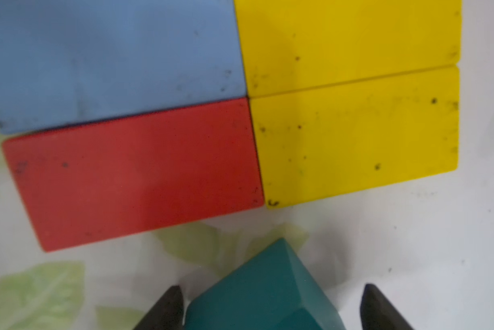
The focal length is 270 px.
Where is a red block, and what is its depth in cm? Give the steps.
Location: (128, 175)
Edges: (21, 196), (254, 148)
Apparent span = √((254 − 21)² + (196 − 148)²) = 238 px
Actual span ≈ 6.1 cm
Depth = focal length × actual span ÷ apparent span = 270 × 6.1 ÷ 238 = 6.9 cm
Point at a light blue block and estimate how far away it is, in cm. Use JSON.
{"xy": [80, 53], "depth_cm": 6.5}
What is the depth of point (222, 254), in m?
0.097
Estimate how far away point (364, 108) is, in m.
0.076
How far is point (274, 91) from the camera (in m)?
0.072
